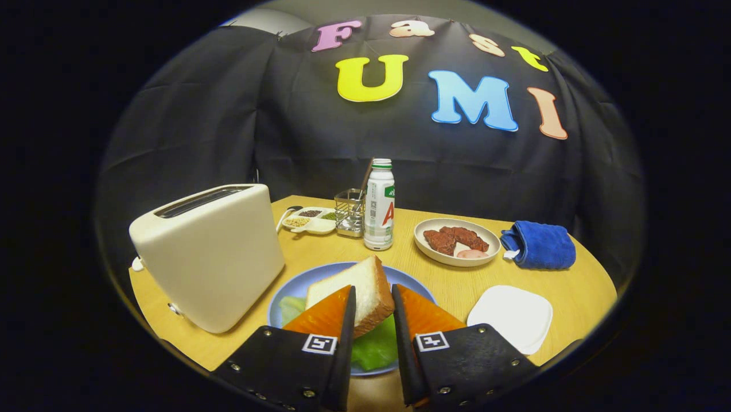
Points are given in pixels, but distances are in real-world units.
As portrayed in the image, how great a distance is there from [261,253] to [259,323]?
0.119m

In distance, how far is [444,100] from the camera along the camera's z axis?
0.592 m

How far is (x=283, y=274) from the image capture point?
294 mm

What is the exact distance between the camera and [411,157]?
0.696m

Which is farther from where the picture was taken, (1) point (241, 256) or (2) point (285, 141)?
(2) point (285, 141)

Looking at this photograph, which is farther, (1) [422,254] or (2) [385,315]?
(1) [422,254]

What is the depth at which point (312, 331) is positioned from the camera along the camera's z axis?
72mm

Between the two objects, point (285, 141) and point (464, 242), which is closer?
point (464, 242)

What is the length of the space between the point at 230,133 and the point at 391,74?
0.817 metres

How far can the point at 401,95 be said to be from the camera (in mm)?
635

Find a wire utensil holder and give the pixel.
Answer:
[349, 214]

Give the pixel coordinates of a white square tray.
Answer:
[511, 315]

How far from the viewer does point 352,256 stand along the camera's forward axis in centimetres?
37.6

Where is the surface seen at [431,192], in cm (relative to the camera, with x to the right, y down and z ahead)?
(26.1, -6.4, 71.0)

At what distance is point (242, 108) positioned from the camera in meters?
0.696

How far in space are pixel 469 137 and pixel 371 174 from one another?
51.0 centimetres

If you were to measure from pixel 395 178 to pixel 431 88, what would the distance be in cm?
47.7

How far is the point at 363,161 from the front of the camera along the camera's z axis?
0.752m

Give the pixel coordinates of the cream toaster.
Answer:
(210, 252)

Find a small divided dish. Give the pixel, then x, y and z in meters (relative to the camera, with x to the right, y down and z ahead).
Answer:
[311, 219], at (-0.157, 0.045, 0.528)

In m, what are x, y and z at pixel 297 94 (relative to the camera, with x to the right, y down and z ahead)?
(-0.337, -0.632, 0.726)

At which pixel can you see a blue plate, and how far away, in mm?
(302,279), 234 mm

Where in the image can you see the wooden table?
[571, 287]
